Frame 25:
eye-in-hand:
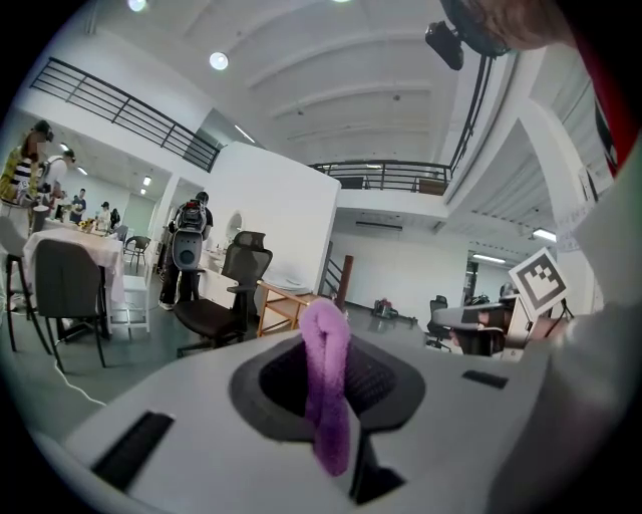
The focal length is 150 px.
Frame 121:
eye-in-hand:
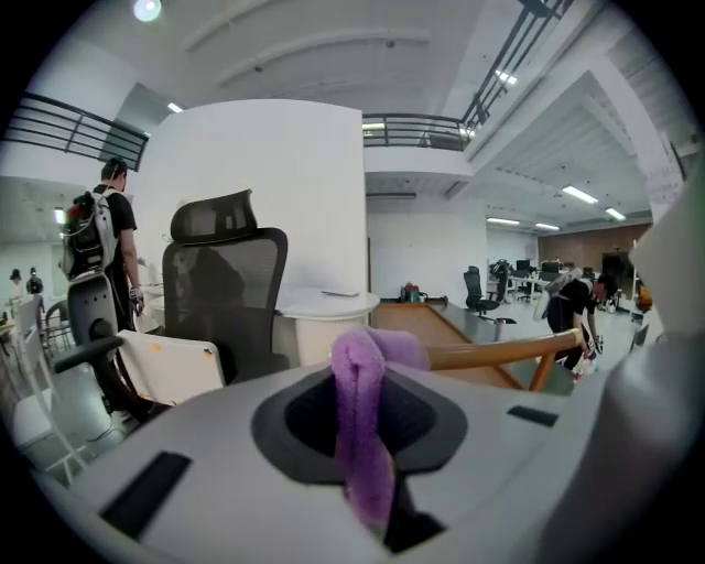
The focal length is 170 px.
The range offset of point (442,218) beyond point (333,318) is 2.78 m.
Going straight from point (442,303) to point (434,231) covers 1.56 m.
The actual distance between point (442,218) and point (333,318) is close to 3.76 m.
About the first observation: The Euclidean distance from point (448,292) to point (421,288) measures 0.72 m.
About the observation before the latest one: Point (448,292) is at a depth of 3.02 m.
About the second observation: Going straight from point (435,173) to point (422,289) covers 2.29 m.
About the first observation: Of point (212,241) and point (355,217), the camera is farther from point (355,217).
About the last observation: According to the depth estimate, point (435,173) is 2.09 m from the camera.
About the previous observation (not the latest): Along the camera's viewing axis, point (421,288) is 3.31 m out.
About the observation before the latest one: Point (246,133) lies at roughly 3.73 m from the camera.
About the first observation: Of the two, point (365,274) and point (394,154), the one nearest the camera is point (365,274).
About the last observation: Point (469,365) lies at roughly 0.14 m from the camera.
